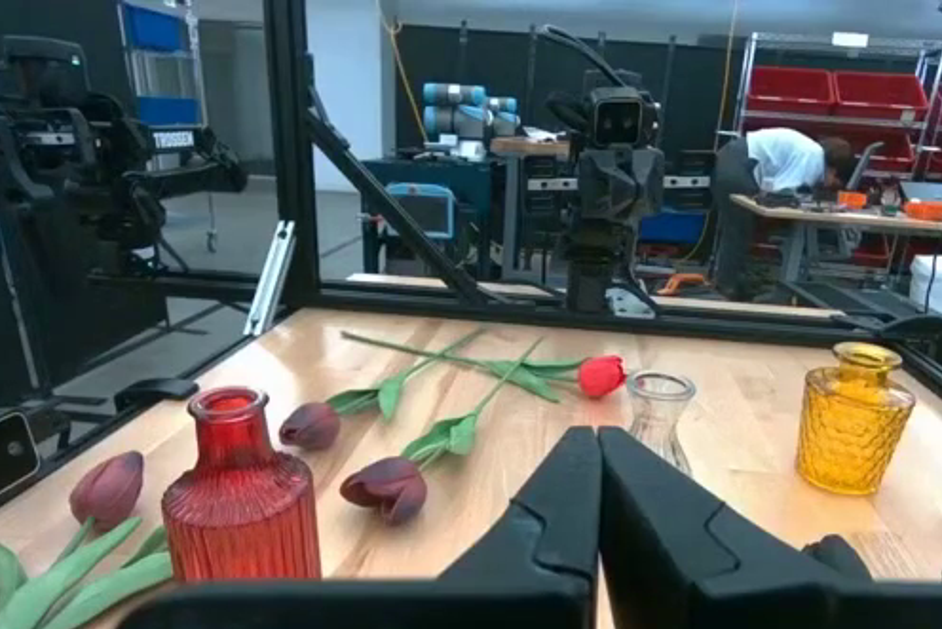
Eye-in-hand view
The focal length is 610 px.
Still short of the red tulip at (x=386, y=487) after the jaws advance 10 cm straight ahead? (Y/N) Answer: Y
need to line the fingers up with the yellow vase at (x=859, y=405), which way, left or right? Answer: Right
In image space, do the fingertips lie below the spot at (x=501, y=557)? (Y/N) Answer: N
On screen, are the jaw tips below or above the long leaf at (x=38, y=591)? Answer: Above
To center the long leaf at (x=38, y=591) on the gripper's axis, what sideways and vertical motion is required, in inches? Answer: 9.8 in left / 6.1 in down
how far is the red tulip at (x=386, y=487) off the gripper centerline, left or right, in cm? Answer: 10.4 cm left
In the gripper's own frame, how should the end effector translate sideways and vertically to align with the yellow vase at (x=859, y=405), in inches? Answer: 8.3 in right / 5.2 in down
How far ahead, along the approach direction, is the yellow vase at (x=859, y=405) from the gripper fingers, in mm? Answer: Around 285 mm
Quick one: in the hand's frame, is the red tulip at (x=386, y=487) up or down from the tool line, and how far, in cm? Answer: 15.7 cm down
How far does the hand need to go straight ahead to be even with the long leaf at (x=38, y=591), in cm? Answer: Around 13.2 cm
